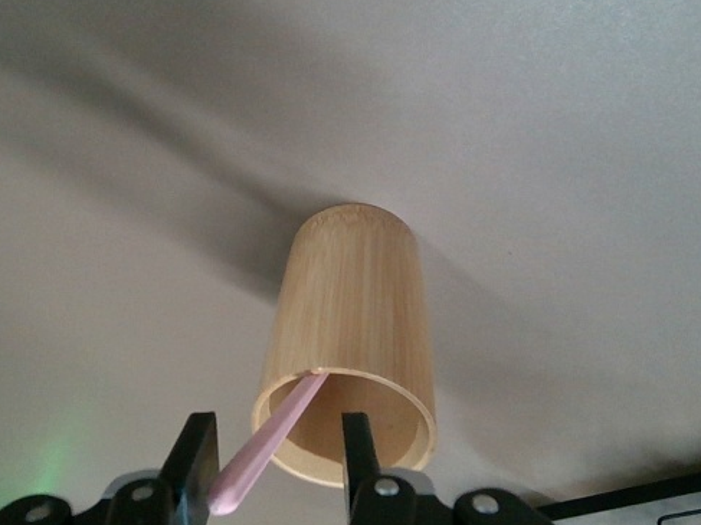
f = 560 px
* **point x=468, y=327 observed depth:** 36.6 cm
* **the pale-pink chopstick at x=269, y=443 depth (from camera):** 16.2 cm
* **sensor-to-point x=304, y=26 distance:** 25.6 cm
* **depth to the brown bamboo cylinder at x=354, y=307:** 24.2 cm
* **closer: point x=100, y=222 or point x=418, y=426:** point x=418, y=426
* **depth reading for point x=621, y=105:** 27.3 cm
* **real distance point x=418, y=426 to the pale-pink chopstick at x=269, y=443:** 10.3 cm
